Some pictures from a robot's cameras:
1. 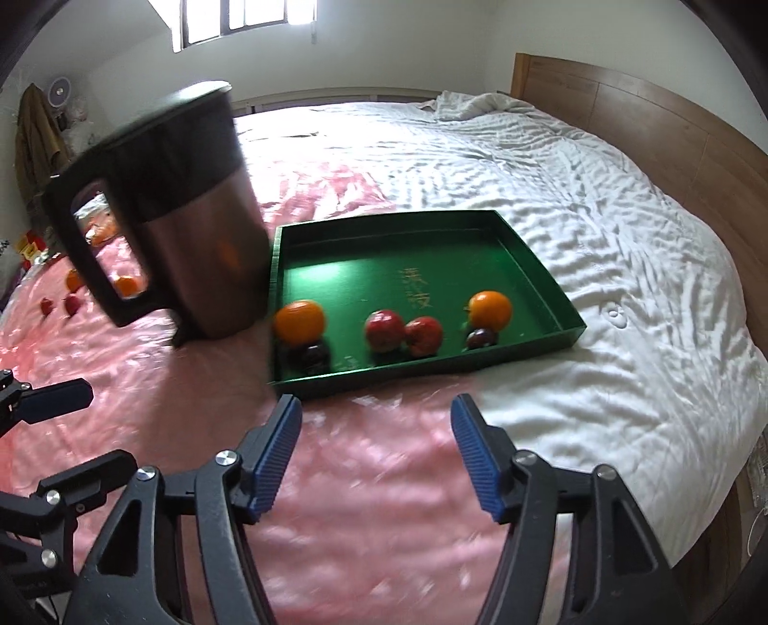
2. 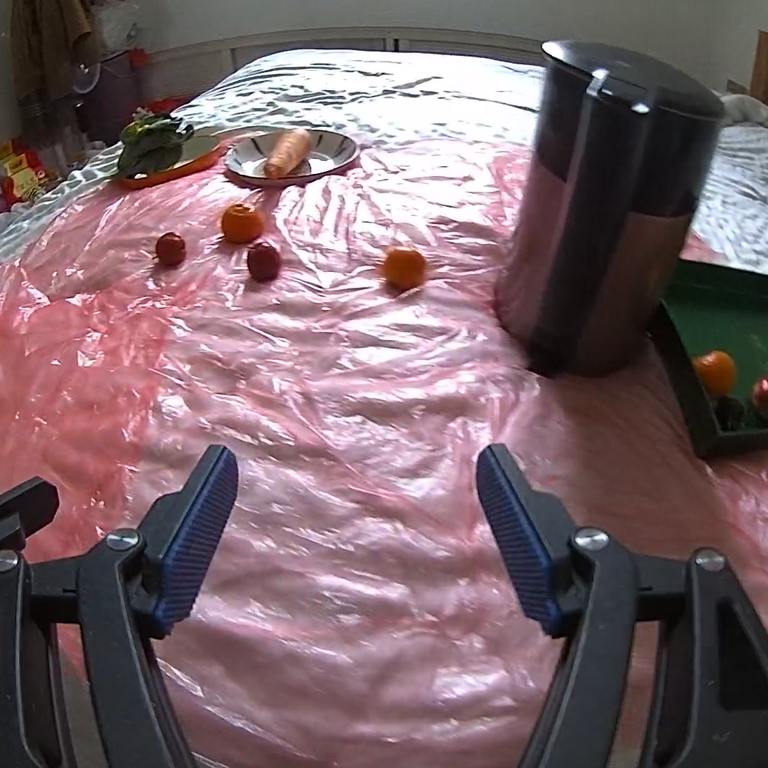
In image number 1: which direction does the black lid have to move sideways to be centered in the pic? right
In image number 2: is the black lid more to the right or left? right
